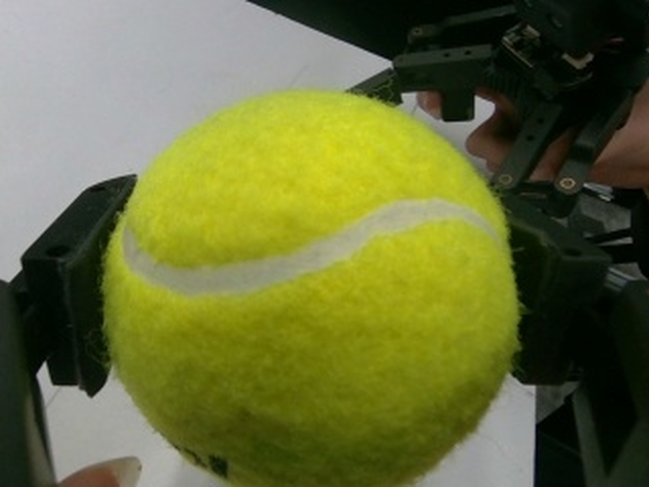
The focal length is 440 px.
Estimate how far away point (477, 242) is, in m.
0.063
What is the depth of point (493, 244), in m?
0.065
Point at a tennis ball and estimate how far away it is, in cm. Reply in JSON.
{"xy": [309, 295], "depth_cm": 5.6}
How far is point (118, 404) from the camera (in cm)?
17.9
